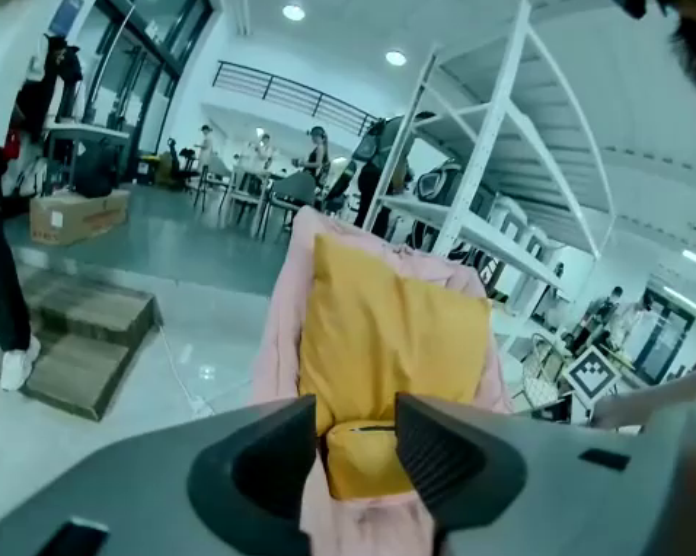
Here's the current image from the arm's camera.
**From where this photo was taken, how far away is pixel x=444, y=102 (m)?**
0.772

**The yellow cushion at pixel x=389, y=336 is how far from the camera (m)?**
0.390

**Distance of pixel x=281, y=316 from the lens (m)?**
0.380

